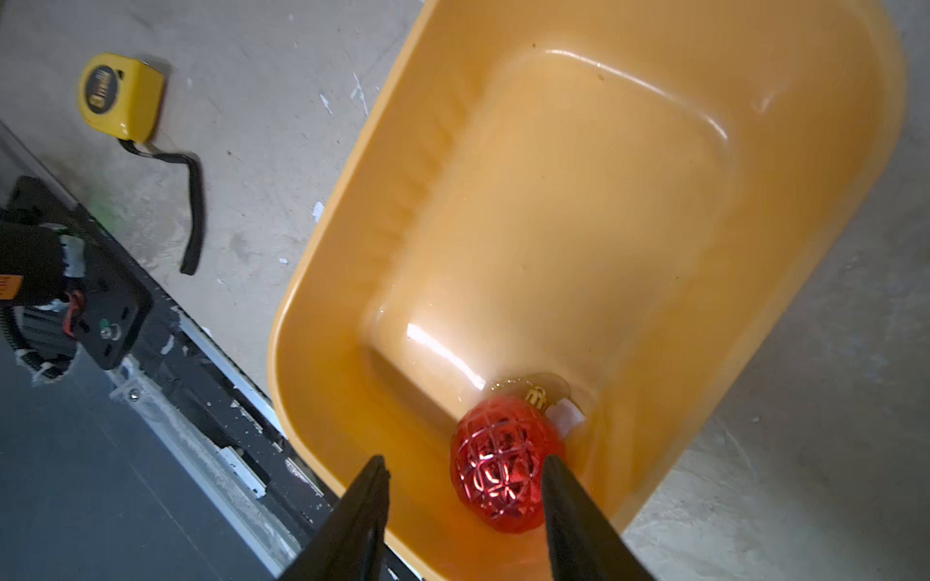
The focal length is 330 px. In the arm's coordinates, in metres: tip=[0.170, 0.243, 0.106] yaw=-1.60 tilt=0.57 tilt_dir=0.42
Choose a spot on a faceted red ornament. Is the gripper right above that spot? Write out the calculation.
Faceted red ornament: at (505, 438)
Going straight down, the gripper lands at: (497, 415)
Error right in the picture: about 0.004 m
Error up in the picture: about -0.007 m
Picture right, in the arm's axes = (cos(yaw), sin(yaw)) = (cos(-1.60), sin(-1.60)) = (-0.029, -1.000)
Picture up, in the arm's axes = (-sin(yaw), cos(yaw)) = (1.000, -0.029)
Move = error right * picture right + error up * picture up = 0.004 * (-0.029, -1.000) + (-0.007) * (1.000, -0.029) = (-0.007, -0.004) m
New position = tip + move = (0.170, 0.243) + (-0.007, -0.004) = (0.163, 0.239) m
Distance to move = sqrt((-0.007)^2 + (-0.004)^2) = 0.008 m
Lined up (within 0.02 m)? 0.008 < 0.02, so yes
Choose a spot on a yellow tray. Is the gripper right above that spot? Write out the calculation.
Yellow tray: at (615, 166)
Going straight down, the gripper lands at: (497, 415)
Error right in the picture: about 0.056 m
Error up in the picture: about 0.116 m
Picture right, in the arm's axes = (cos(yaw), sin(yaw)) = (cos(-1.60), sin(-1.60)) = (-0.029, -1.000)
Picture up, in the arm's axes = (-sin(yaw), cos(yaw)) = (1.000, -0.029)
Move = error right * picture right + error up * picture up = 0.056 * (-0.029, -1.000) + 0.116 * (1.000, -0.029) = (0.114, -0.059) m
New position = tip + move = (0.170, 0.243) + (0.114, -0.059) = (0.284, 0.184) m
Distance to move = sqrt(0.114^2 + (-0.059)^2) = 0.128 m
Lined up (within 0.02 m)? 0.128 >= 0.02, so no
